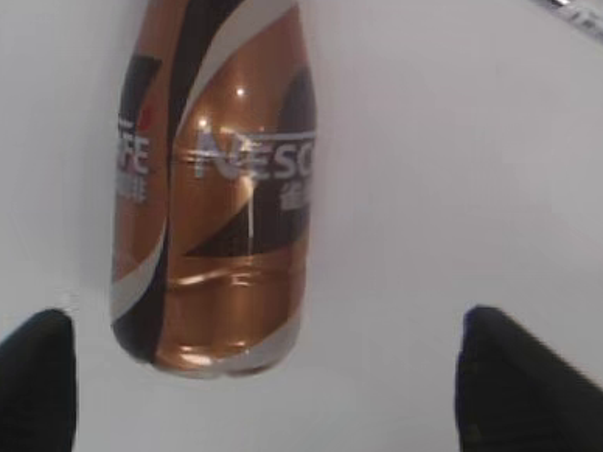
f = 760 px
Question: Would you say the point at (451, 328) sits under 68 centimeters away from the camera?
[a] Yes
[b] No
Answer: a

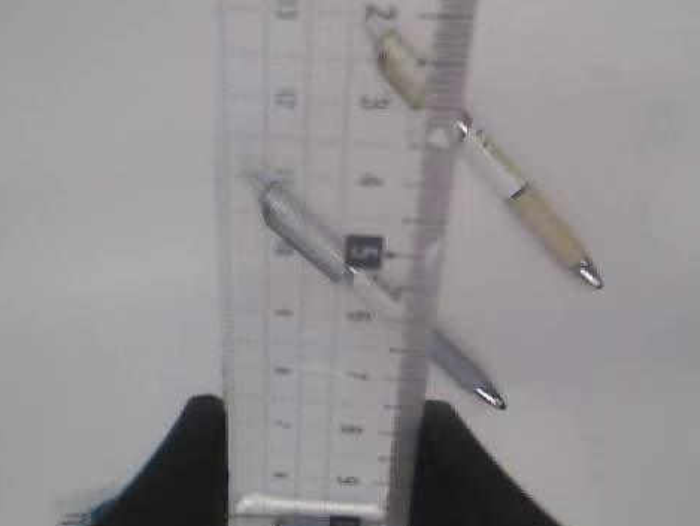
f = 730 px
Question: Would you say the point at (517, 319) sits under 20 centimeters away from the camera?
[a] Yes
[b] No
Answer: b

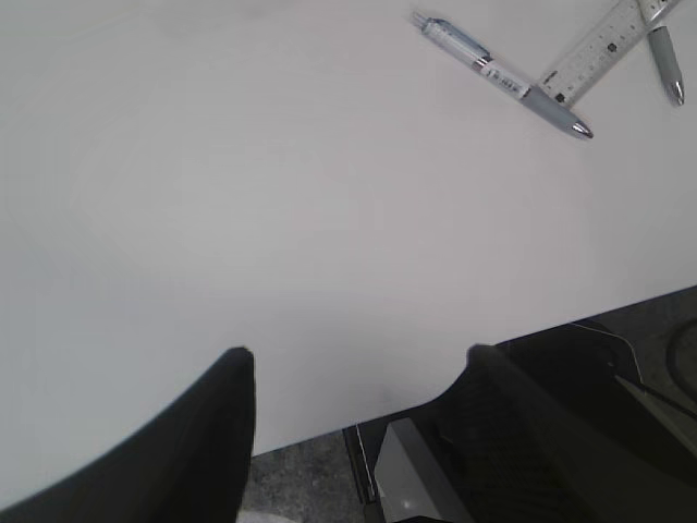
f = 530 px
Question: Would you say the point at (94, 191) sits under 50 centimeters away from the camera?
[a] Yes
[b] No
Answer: a

